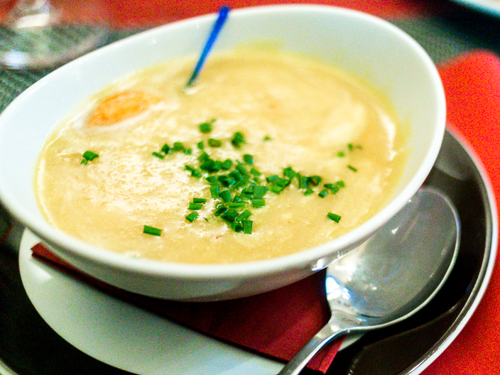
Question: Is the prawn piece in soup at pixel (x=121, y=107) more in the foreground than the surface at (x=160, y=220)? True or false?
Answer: False

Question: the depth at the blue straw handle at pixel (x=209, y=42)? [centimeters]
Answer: Approximately 27.1 centimeters

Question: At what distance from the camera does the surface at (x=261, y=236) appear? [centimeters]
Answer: Approximately 20.9 centimeters

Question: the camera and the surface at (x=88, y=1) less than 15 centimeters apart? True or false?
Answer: False

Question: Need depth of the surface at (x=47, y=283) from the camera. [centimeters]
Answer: Approximately 20.5 centimeters

